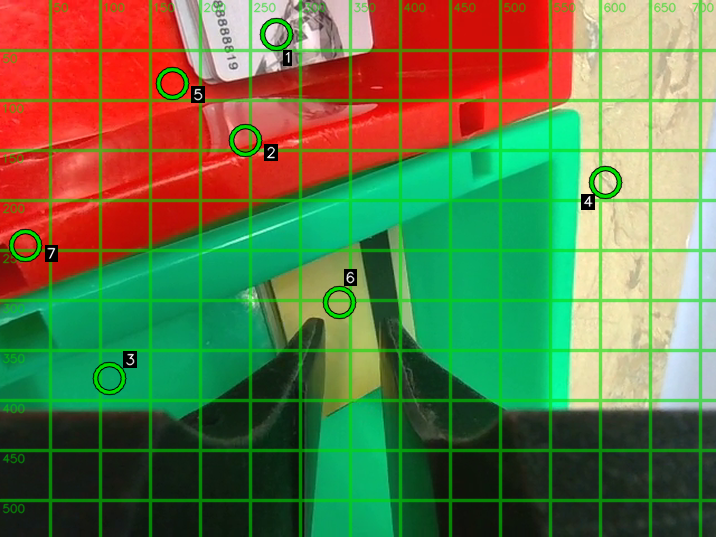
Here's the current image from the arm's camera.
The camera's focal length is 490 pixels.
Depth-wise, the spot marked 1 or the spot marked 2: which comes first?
the spot marked 2
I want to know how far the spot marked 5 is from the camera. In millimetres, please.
about 136 millimetres
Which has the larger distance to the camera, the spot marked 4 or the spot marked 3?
the spot marked 4
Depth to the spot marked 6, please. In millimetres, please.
about 186 millimetres
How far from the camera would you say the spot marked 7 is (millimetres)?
about 64 millimetres
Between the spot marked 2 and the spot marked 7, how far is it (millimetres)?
about 38 millimetres
